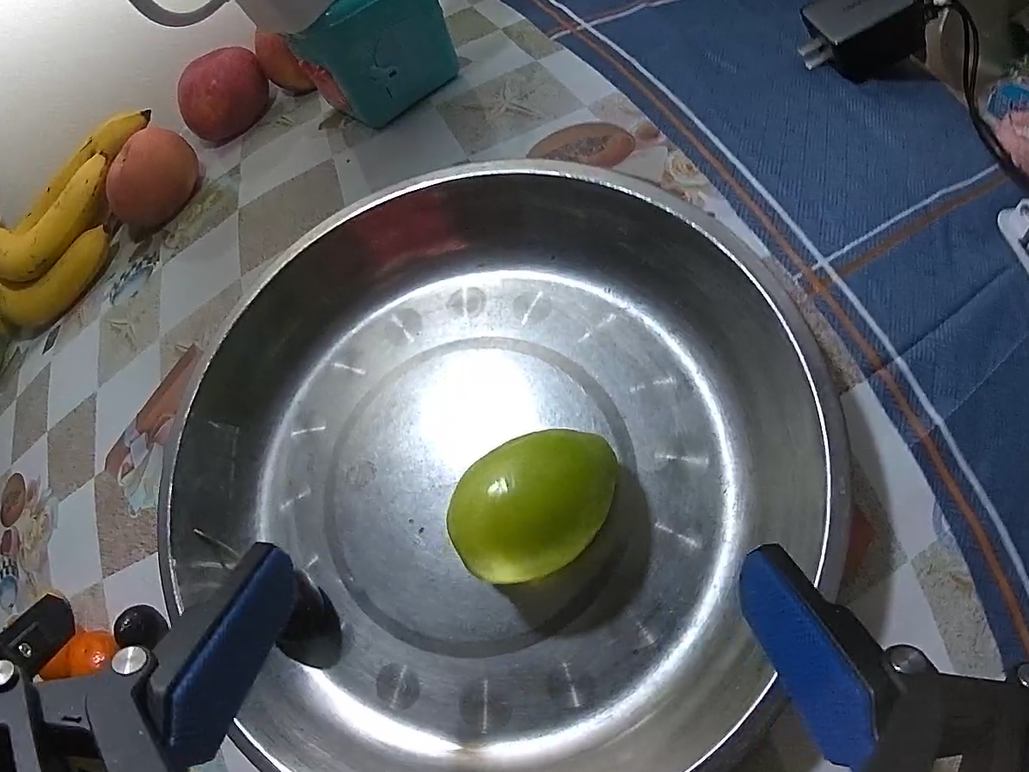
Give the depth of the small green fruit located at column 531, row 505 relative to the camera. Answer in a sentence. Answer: The z-distance from the camera to the small green fruit located at column 531, row 505 is 13.7 cm.
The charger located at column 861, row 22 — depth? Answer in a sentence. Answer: From the lens, the charger located at column 861, row 22 is about 18.0 cm away.
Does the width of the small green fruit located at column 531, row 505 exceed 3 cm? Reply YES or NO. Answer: YES
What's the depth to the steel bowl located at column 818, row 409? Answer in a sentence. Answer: From the lens, the steel bowl located at column 818, row 409 is about 12.8 cm away.
